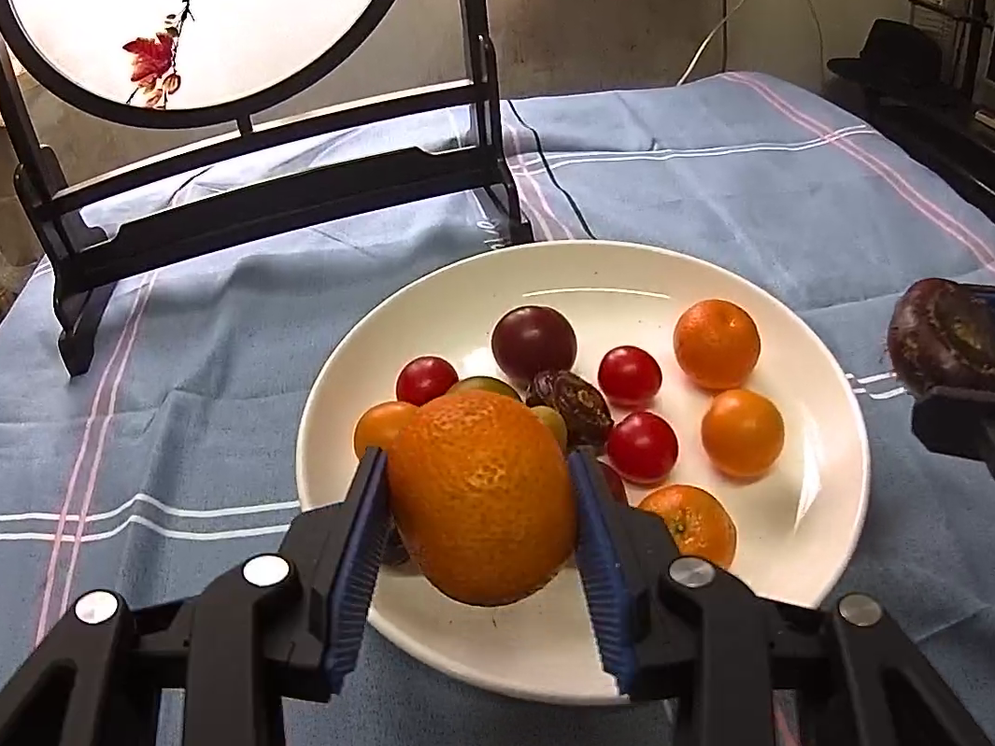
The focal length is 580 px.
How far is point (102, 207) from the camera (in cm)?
52.3
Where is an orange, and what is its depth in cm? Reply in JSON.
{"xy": [476, 472], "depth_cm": 9.9}
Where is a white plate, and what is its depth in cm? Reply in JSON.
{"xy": [799, 518], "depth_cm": 20.8}
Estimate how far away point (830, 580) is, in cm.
16.1
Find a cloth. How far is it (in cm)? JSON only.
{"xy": [139, 476], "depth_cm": 25.8}
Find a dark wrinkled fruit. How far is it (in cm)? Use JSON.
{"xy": [944, 337], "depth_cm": 10.2}
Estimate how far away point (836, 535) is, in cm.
18.0
